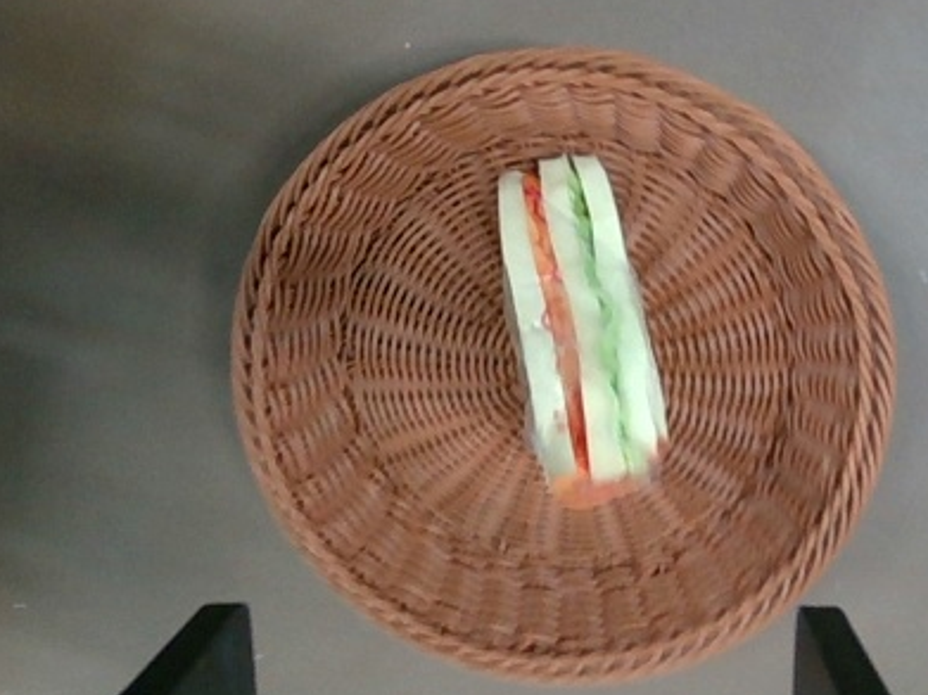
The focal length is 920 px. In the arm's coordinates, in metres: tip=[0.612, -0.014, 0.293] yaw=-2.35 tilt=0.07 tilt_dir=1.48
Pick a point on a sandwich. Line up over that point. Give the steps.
Sandwich: at (582, 330)
Spot straight below the gripper: (595, 345)
Gap right in the picture ≈ -0.005 m
Gap up in the picture ≈ 0.005 m
Picture right, in the arm's axes = (cos(yaw), sin(yaw)) = (cos(-2.35), sin(-2.35)) = (-0.703, -0.711)
Picture up, in the arm's axes = (-sin(yaw), cos(yaw)) = (0.711, -0.703)
Move = gap right × picture right + gap up × picture up = -0.005 × (-0.703, -0.711) + 0.005 × (0.711, -0.703) = (0.007, 0.000) m
Target = tip + move = (0.612, -0.014) + (0.007, 0.000) = (0.619, -0.014) m
Length of the move = √(0.007² + 0.000²) = 0.007 m
Lined up before moving (within 0.02 m)? 0.007 < 0.02, so yes
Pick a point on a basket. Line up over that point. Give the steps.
Basket: at (309, 451)
Spot straight below the gripper: (595, 345)
Gap right in the picture ≈ -0.140 m
Gap up in the picture ≈ -0.066 m
Picture right, in the arm's axes = (cos(yaw), sin(yaw)) = (cos(-2.35), sin(-2.35)) = (-0.703, -0.711)
Picture up, in the arm's axes = (-sin(yaw), cos(yaw)) = (0.711, -0.703)
Move = gap right × picture right + gap up × picture up = -0.140 × (-0.703, -0.711) + (-0.066) × (0.711, -0.703) = (0.051, 0.146) m
Target = tip + move = (0.612, -0.014) + (0.051, 0.146) = (0.663, 0.132) m
Length of the move = √(0.051² + 0.146²) = 0.155 m
Lined up before moving (within 0.02 m)? 0.155 ≥ 0.02, so no
